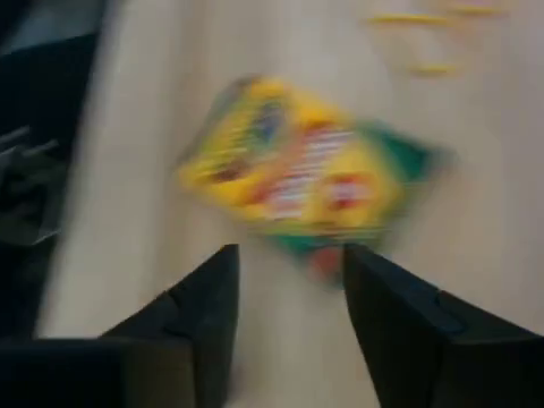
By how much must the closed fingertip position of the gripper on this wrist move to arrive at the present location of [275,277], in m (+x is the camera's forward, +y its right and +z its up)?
(0.065, -0.006, -0.016)

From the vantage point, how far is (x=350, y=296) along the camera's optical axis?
0.327 feet

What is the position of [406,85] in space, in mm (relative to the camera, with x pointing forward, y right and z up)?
(186, 68, 60)

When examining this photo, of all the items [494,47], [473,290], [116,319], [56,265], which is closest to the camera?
[473,290]

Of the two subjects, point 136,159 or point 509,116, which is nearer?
point 509,116

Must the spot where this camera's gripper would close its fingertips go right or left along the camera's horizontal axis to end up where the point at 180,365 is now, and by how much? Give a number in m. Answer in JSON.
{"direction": "left", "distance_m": 0.021}

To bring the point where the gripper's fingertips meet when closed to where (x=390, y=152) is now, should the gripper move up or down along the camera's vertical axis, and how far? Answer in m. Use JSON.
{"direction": "up", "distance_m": 0.041}

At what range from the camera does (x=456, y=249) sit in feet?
0.498

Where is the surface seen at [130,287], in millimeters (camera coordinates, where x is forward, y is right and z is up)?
(201, -78, -46)

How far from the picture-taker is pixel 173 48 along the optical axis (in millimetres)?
261

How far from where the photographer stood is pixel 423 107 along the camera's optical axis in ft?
0.587

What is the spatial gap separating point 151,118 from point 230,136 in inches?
2.88

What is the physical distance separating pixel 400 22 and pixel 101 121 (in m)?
0.205

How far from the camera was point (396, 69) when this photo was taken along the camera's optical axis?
0.191 m

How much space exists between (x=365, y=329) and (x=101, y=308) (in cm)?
16.6

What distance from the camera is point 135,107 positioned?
25.4cm

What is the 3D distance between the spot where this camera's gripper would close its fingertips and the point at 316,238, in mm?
54

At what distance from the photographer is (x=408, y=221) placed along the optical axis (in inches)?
6.40

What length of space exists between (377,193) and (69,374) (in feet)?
0.468

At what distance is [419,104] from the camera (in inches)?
7.08

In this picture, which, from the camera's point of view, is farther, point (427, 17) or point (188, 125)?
point (188, 125)

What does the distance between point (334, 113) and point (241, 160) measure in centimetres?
5.2

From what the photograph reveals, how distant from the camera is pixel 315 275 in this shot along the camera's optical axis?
0.168 meters

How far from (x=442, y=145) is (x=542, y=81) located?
0.050 meters

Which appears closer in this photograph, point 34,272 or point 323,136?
point 323,136

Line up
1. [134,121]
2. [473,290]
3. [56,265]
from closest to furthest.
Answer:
[473,290], [56,265], [134,121]

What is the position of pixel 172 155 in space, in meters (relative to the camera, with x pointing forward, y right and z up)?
(0.225, -0.061, 0.030)
